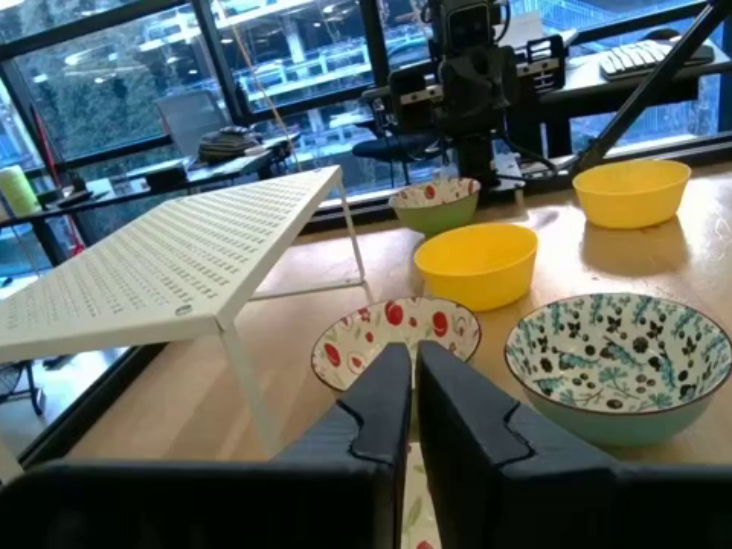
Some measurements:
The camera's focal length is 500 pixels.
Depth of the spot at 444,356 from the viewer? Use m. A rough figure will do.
approx. 0.09 meters
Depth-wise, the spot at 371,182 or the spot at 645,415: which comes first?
the spot at 645,415
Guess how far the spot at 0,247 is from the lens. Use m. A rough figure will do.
approx. 3.30 meters
